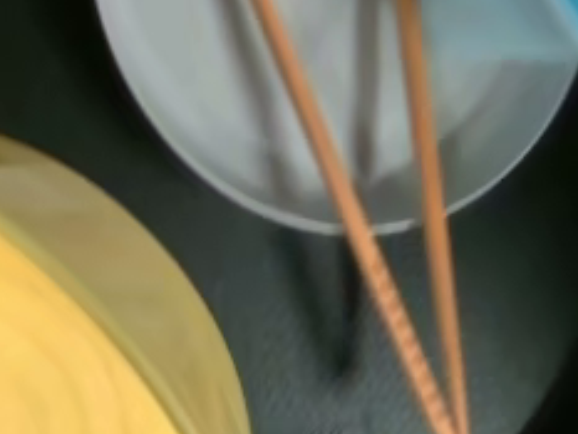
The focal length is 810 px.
### distance point (1, 368) and point (336, 333)
Use cm. No need to be exact. Don't use digits.
Nineteen centimetres.

### distance point (207, 65) and point (514, 341)
Use cm. No need to be exact. Don't use digits.
Seventeen centimetres.

### distance point (241, 127) and point (296, 60)
Use cm. No need to be exact. Don't use digits.
Three centimetres.

